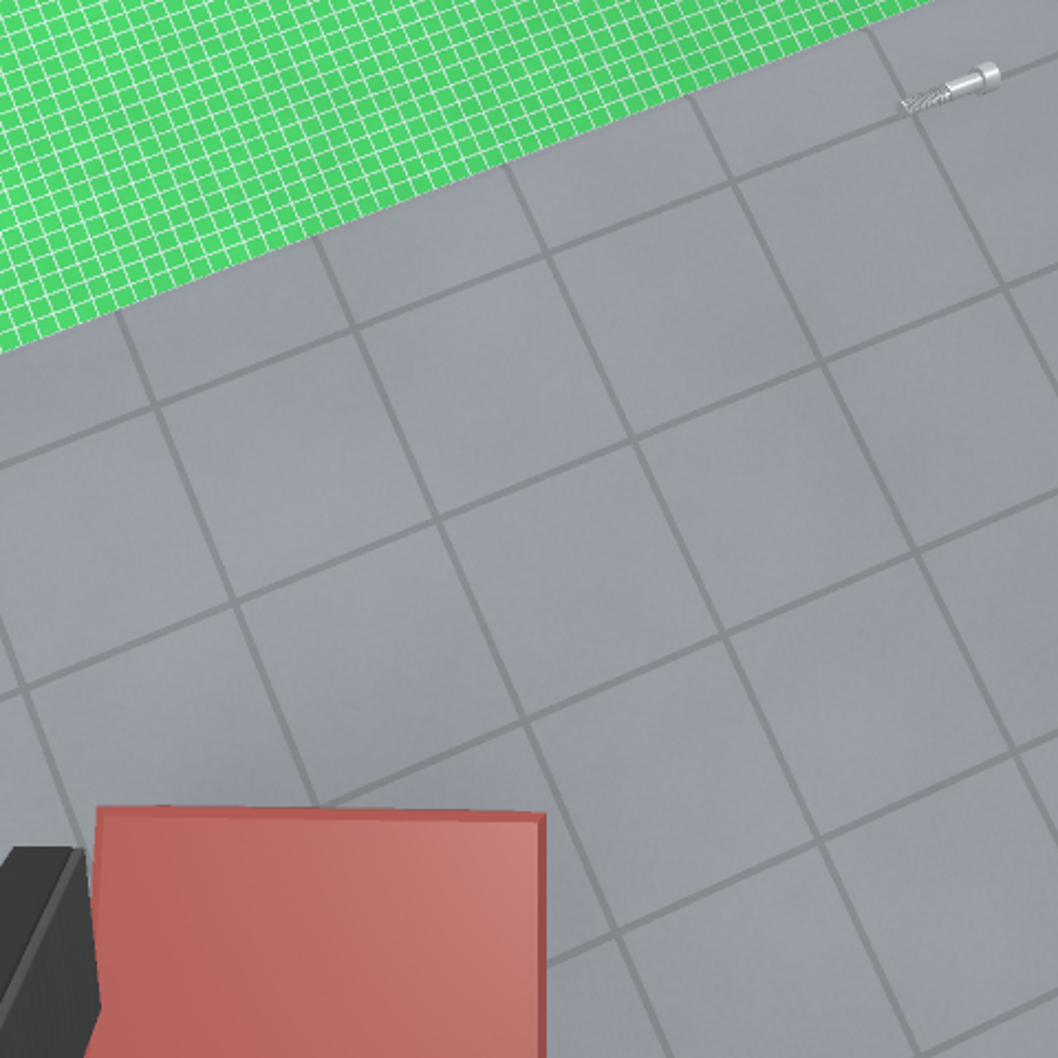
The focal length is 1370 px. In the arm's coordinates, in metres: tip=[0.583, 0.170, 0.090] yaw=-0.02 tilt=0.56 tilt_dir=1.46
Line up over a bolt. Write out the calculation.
Bolt: pixel (953, 89)
Going straight down, the gripper lands at: (533, 904)
Error right in the image ≈ 0.072 m
Error up in the image ≈ 0.121 m
Image right, in the arm's axes = (cos(yaw), sin(yaw)) = (cos(-0.02), sin(-0.02)) = (1.000, -0.020)
Image up, in the arm's axes = (-sin(yaw), cos(yaw)) = (0.020, 1.000)
Move = error right · image right + error up · image up = 0.072 · (1.000, -0.020) + 0.121 · (0.020, 1.000) = (0.074, 0.120) m
Goal = tip + move = (0.583, 0.170) + (0.074, 0.120) = (0.657, 0.290) m
Distance to move = √(0.074² + 0.120²) = 0.141 m
Lined up to begin with (within 0.02 m)? 0.141 ≥ 0.02, so no
